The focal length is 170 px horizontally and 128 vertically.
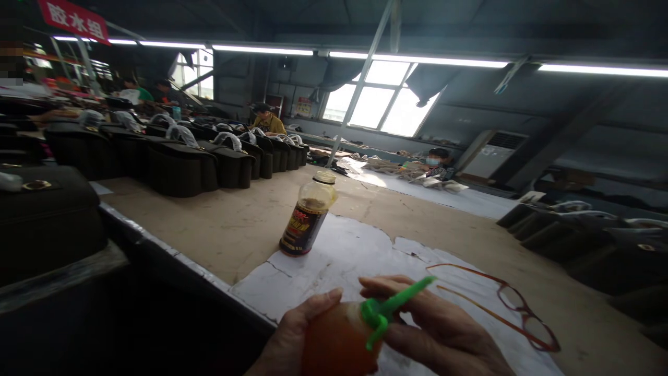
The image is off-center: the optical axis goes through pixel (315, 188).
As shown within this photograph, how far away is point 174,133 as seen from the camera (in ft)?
1.631

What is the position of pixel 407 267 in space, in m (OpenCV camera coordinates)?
(0.203, 0.233, 0.371)

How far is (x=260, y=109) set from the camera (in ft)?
6.889

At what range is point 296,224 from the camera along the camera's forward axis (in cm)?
30.3

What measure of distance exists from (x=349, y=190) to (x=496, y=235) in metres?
0.603

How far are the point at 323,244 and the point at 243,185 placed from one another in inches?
15.49

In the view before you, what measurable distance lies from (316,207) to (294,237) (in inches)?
3.76

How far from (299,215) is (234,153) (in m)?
0.398

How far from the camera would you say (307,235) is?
31.0cm

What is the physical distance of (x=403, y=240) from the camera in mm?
475

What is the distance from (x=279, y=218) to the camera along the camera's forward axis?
0.458m

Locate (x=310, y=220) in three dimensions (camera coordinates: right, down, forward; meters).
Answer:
(-0.009, 0.076, 0.294)

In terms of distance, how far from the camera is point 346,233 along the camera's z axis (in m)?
0.448

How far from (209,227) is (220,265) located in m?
0.133

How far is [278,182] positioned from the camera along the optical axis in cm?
71.5

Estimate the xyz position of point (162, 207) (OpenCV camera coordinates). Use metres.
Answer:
(-0.371, 0.061, 0.406)

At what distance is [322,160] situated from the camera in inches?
45.15

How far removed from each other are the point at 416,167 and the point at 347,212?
1.498m
